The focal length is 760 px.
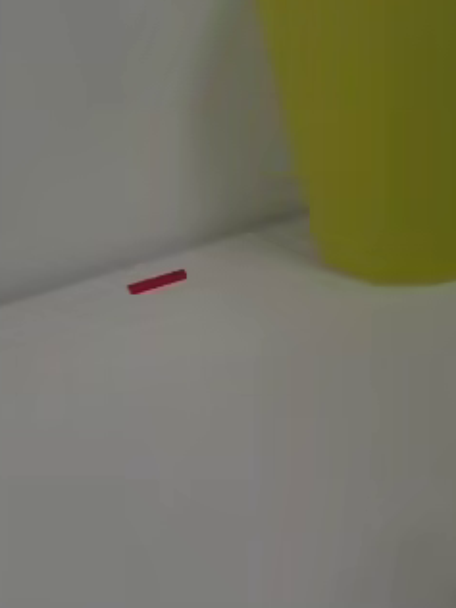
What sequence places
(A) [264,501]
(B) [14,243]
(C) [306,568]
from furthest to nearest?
(B) [14,243] → (A) [264,501] → (C) [306,568]

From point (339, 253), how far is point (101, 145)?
7.75 inches

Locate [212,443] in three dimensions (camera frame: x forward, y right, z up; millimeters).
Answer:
(403, -8, -75)

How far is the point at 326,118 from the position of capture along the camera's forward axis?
18.47 inches

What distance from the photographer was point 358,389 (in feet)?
1.378

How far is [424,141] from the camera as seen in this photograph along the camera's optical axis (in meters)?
0.451

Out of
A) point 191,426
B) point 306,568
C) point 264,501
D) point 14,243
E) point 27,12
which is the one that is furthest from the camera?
point 14,243

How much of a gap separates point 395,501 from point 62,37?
38.8 cm

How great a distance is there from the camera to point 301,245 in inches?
23.44

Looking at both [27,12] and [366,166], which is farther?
[27,12]

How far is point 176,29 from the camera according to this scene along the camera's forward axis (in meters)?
0.555

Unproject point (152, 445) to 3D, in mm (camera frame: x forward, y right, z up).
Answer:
(411, -41, -78)

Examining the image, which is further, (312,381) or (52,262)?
(52,262)

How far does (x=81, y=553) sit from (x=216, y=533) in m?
0.065

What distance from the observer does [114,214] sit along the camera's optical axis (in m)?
0.602

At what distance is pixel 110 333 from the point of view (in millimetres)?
531

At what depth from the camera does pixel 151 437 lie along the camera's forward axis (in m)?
0.419

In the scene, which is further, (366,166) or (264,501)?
(366,166)

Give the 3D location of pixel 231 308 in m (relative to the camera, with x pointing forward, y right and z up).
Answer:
(0.528, 0.002, -0.004)

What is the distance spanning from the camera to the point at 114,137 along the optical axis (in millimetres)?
576

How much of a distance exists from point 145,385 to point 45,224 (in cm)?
19.1

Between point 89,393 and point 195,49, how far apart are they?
26.6 centimetres
